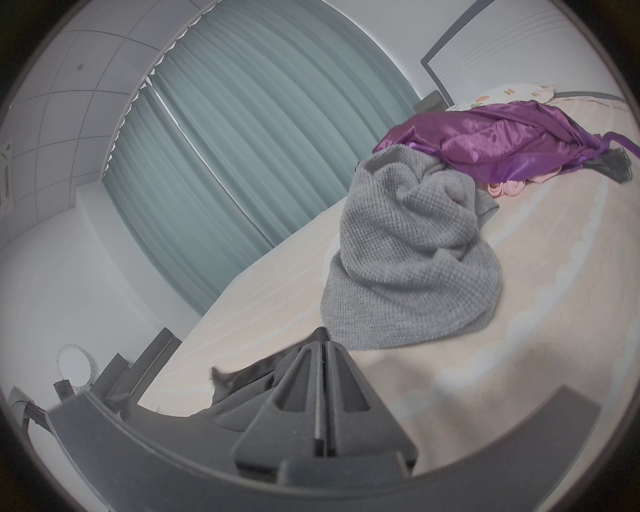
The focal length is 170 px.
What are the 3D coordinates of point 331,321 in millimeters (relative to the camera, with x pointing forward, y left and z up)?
(159, -11, -62)

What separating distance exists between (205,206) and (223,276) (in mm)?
774

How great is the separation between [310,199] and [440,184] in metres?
1.30

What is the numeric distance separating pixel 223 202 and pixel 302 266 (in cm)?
135.1

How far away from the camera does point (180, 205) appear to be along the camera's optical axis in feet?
4.66

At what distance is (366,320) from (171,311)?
8.980 ft

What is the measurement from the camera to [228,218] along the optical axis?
1.45 meters

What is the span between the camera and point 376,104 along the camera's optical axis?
0.99 metres

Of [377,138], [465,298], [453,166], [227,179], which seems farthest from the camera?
[227,179]

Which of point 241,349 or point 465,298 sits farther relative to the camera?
point 241,349

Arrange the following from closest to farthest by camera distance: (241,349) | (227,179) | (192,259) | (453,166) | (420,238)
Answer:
(420,238) < (453,166) < (241,349) < (227,179) < (192,259)

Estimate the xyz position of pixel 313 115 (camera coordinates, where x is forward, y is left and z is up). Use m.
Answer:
(1.047, 0.044, 1.018)

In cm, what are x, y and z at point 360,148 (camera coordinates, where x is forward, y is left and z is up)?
(113.5, -29.7, 78.8)

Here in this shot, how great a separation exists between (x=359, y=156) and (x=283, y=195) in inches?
26.09

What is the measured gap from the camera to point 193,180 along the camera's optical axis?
1.30 metres

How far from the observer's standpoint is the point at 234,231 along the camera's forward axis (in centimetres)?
150.2

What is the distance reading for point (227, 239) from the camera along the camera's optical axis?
1544 mm

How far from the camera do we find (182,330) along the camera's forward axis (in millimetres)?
1850

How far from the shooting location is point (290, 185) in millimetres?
1285

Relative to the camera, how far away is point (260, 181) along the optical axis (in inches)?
50.63

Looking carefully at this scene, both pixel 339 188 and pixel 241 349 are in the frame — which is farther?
pixel 339 188

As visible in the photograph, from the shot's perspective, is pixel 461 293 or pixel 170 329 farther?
pixel 170 329

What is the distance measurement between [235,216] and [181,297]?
1657 mm
